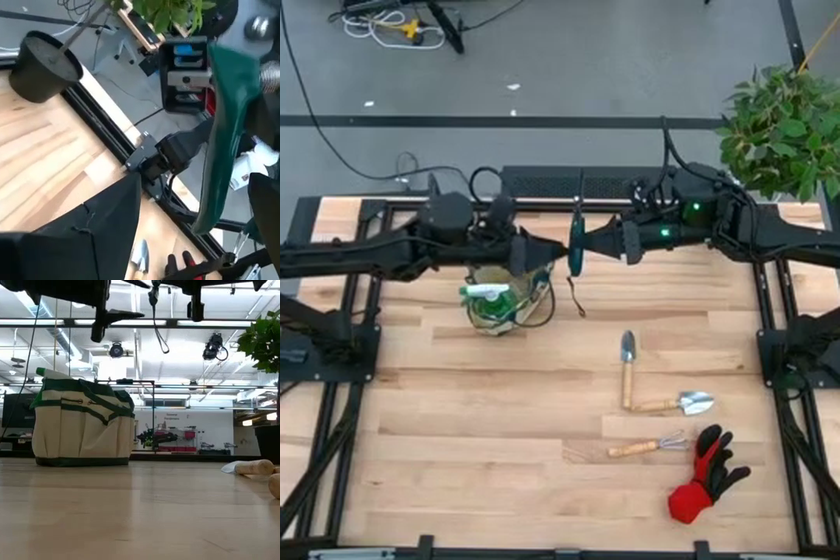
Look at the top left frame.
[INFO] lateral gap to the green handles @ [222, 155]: 1.1 cm right
